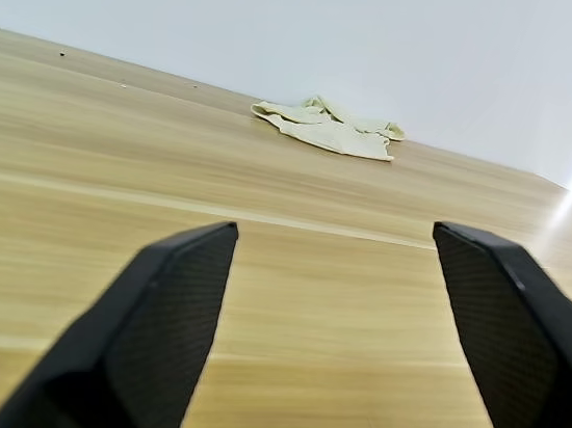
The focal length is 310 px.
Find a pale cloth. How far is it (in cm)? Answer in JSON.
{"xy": [319, 124], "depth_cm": 56.2}
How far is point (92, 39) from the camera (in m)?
0.53
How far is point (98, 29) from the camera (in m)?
0.52
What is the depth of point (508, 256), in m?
0.07
